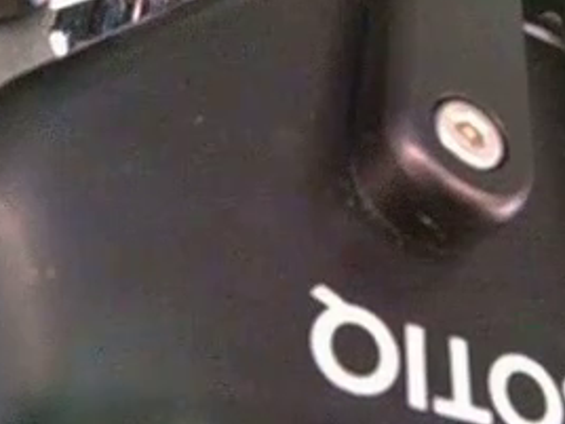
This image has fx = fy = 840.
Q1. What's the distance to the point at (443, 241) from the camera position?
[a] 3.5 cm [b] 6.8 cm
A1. [b] 6.8 cm

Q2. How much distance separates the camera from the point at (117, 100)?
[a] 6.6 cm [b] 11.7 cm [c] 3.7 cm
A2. [a] 6.6 cm

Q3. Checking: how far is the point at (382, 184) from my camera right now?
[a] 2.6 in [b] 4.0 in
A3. [a] 2.6 in

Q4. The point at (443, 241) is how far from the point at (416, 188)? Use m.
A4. 0.006 m

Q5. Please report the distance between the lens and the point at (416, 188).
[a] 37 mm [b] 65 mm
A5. [b] 65 mm

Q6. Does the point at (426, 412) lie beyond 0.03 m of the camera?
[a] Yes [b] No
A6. [a] Yes

